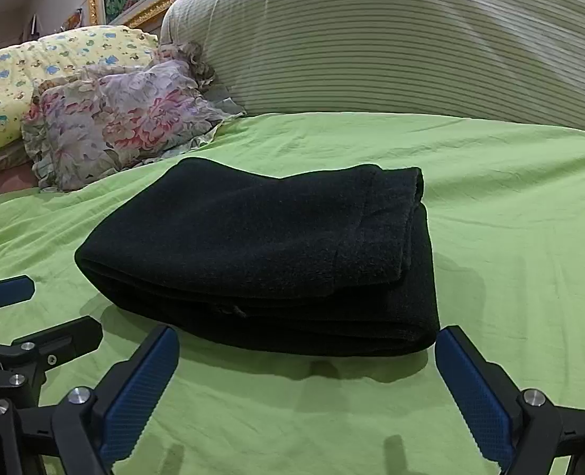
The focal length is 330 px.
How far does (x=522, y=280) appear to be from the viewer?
0.616ft

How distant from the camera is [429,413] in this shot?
0.136 metres

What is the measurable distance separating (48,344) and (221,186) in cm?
18.7

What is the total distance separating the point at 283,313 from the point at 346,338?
0.037 meters

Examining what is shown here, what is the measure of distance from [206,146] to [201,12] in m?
0.325

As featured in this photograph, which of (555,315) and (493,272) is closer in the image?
(555,315)

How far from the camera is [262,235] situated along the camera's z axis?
0.193 metres

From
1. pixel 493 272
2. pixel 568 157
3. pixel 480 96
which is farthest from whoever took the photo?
pixel 480 96

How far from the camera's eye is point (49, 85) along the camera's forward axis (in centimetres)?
46.9

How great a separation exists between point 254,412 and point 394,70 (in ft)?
1.603

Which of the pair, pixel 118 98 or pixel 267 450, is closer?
pixel 267 450

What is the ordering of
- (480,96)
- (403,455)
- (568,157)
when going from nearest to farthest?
1. (403,455)
2. (568,157)
3. (480,96)

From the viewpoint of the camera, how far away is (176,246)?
200 mm

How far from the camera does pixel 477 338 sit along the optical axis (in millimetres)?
164

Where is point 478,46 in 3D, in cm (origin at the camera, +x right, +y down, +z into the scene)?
(26.5, -27.8, 35.6)

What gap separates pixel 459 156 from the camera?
335 millimetres

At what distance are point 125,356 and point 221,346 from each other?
2.57 inches

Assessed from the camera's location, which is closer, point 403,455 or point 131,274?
point 403,455

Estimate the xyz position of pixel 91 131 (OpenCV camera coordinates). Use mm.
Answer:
(-392, -205, 523)

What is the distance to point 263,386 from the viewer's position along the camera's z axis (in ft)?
0.557

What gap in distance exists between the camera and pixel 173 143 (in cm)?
59.4

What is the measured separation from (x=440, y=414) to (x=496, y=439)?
0.275 ft

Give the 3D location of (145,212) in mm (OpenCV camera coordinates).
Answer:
(-116, -19, 239)
